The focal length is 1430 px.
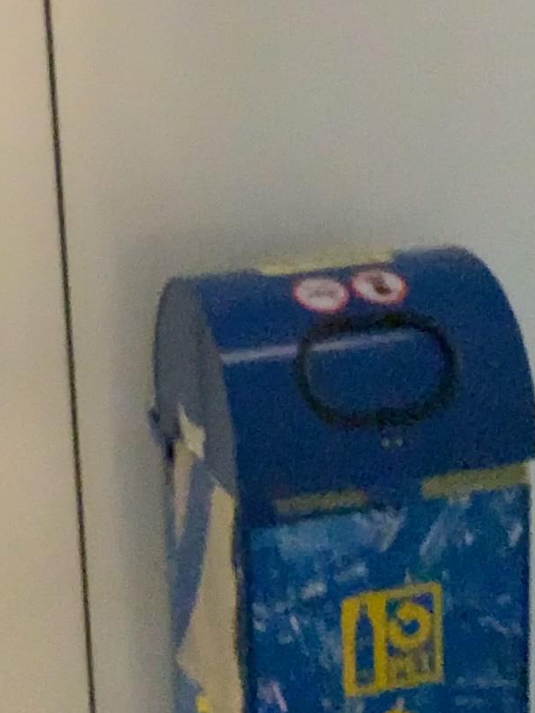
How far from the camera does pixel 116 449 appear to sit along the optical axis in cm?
209

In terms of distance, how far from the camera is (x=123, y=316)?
6.64 feet

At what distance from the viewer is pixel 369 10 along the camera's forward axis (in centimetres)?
199

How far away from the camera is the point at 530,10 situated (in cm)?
206

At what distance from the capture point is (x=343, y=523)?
5.49ft

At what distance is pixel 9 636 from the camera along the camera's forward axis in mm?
2120

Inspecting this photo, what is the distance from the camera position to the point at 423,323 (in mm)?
1706

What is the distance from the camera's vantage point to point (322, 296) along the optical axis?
1.70 metres

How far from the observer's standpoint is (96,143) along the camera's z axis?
193 centimetres
